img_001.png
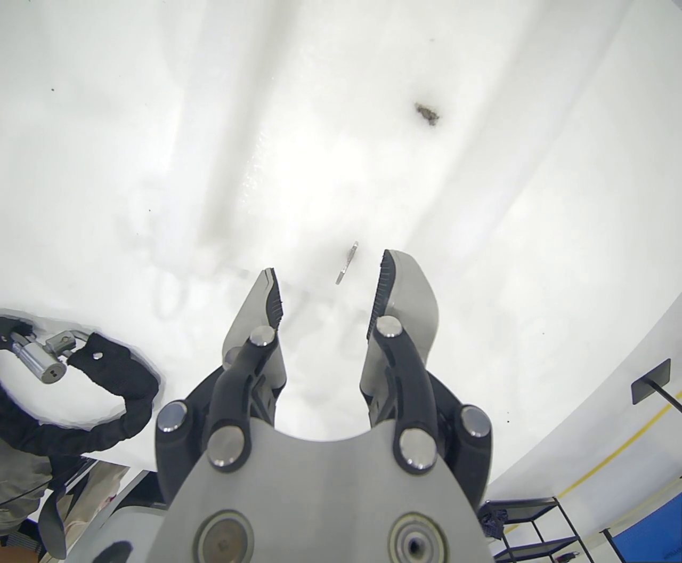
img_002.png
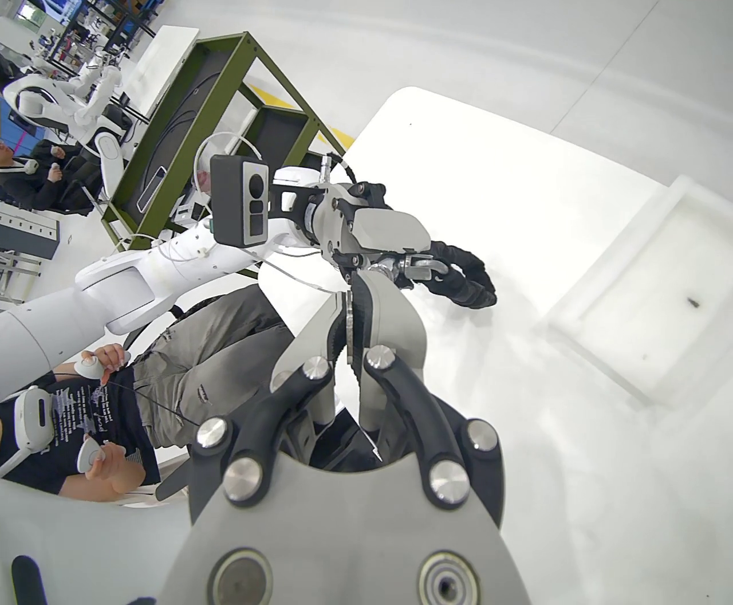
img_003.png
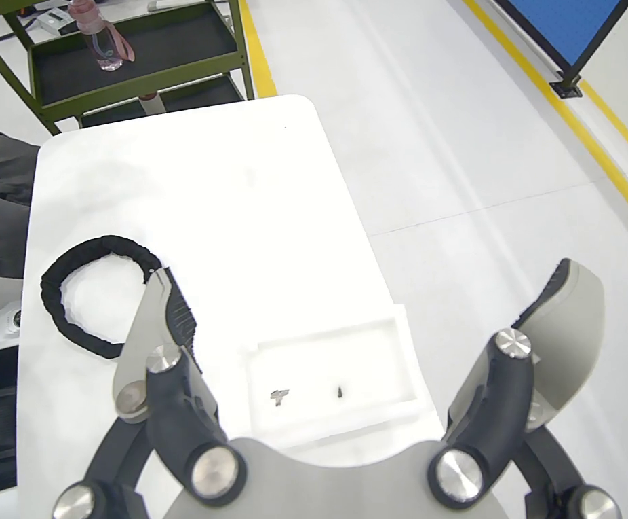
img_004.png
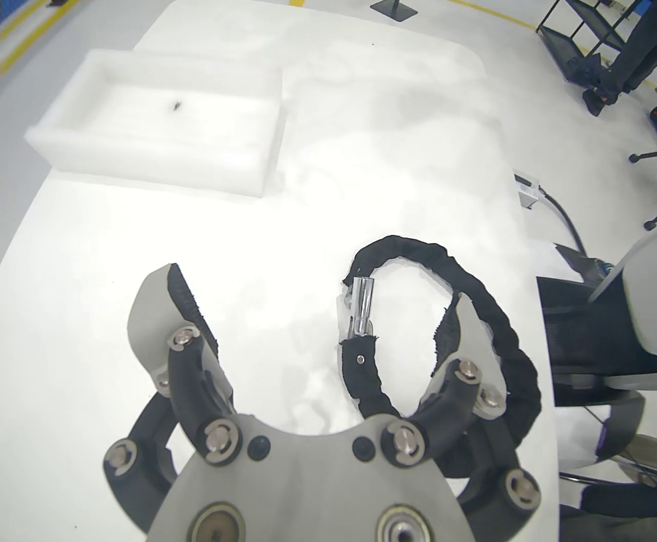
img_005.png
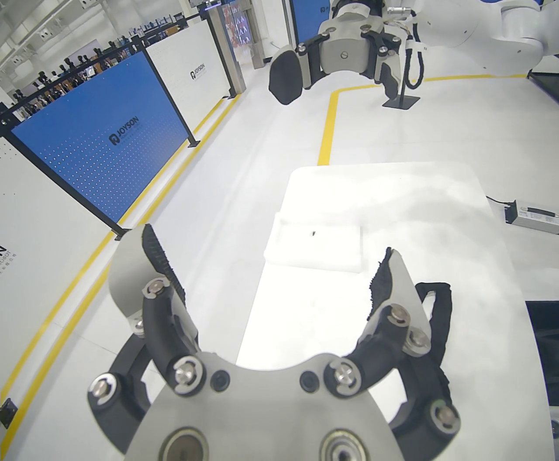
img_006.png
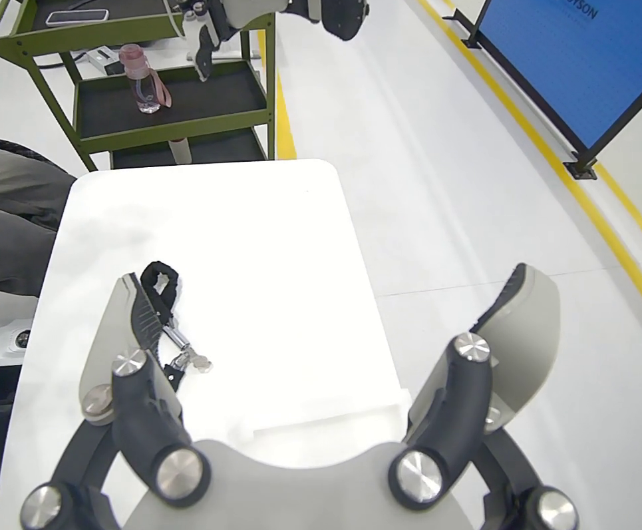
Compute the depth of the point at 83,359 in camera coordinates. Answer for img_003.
approximately 20.5 inches
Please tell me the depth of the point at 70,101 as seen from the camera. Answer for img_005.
approximately 57.8 inches
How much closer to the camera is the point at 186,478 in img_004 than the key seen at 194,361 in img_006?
17.8 inches
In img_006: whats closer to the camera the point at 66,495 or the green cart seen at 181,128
the point at 66,495
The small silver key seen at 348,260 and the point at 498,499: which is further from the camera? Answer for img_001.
the point at 498,499
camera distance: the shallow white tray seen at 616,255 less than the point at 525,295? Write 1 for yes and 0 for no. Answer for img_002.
1
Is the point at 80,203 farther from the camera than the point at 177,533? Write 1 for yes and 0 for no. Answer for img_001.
1
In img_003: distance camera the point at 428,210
approximately 53.0 inches
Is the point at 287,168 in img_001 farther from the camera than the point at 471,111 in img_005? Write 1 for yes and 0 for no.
0
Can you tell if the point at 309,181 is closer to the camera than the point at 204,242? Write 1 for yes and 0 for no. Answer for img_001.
1
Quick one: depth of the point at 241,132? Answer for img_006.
approximately 53.1 inches
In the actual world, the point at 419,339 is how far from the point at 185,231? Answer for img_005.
approximately 72.1 inches
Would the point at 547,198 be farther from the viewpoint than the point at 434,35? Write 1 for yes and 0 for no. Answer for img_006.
0
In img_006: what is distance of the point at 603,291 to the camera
approximately 56.5 inches
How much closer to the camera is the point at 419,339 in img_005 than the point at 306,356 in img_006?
18.0 inches
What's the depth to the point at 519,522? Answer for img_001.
approximately 78.3 inches
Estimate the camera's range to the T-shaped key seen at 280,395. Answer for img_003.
approximately 19.1 inches
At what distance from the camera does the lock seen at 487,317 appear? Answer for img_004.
approximately 9.6 inches
